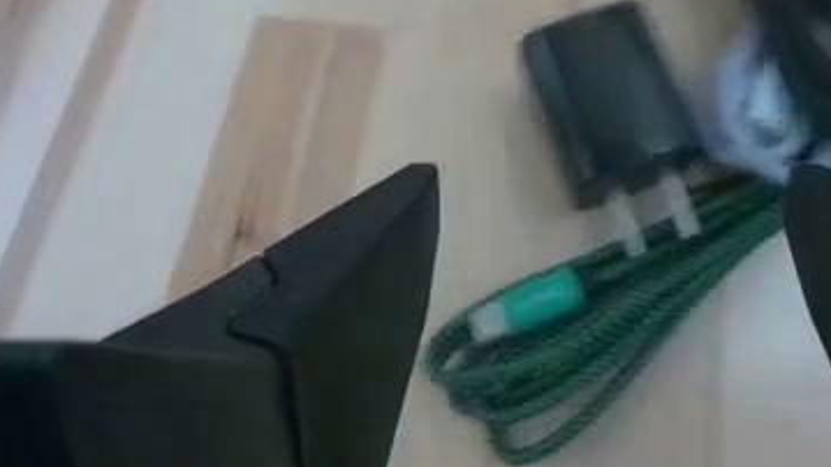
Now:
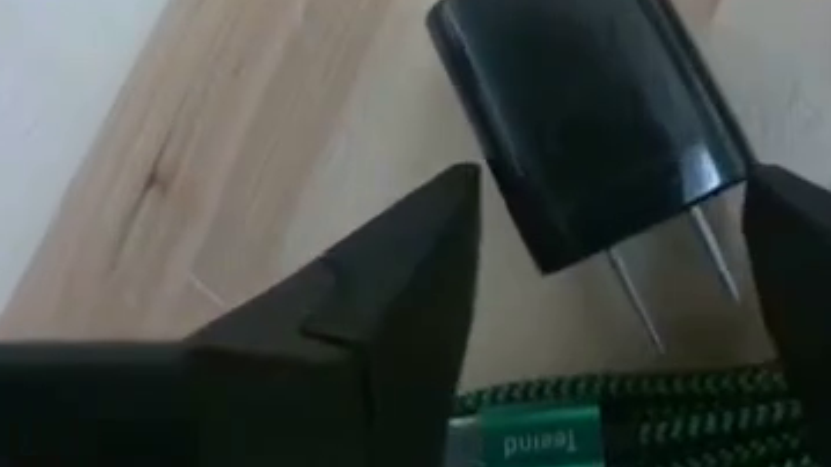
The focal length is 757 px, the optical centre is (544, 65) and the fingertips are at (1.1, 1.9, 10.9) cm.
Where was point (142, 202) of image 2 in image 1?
[235, 247]
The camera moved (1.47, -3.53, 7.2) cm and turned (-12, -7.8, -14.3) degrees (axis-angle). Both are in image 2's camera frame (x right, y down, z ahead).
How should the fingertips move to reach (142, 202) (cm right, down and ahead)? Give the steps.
Match in image 1: (235, 247)
Lens distortion: small
Corrected for the turn = (235, 247) rotated by (12, 7.8, 14.3) degrees = (340, 18)
Disparity in x = 340 − 142 = 198 px
Pixels from centre = 340 − 544 = -204 px
Depth = (focal length × move right − pixels from centre × move ahead) ÷ disparity = (757 × 1.47 − (-204) × 7.2) ÷ 198 = (1112.79 − (-1468.8)) ÷ 198 = 2581.59 ÷ 198 = 13.0 cm
Right of the camera = (x − centre x) × depth ÷ focal length = (142 − 544) × 13.0 ÷ 757 = -6.9 cm
Down from the camera = (y − centre y) × depth ÷ focal length = (202 − 65) × 13.0 ÷ 757 = 2.4 cm
Offset = (right, down, depth) − fingertips = (-6.9, 2.4, 13.0) − (1.1, 1.9, 10.9) = (-8.0, 0.5, 2.1) cm
Between the fingers? no
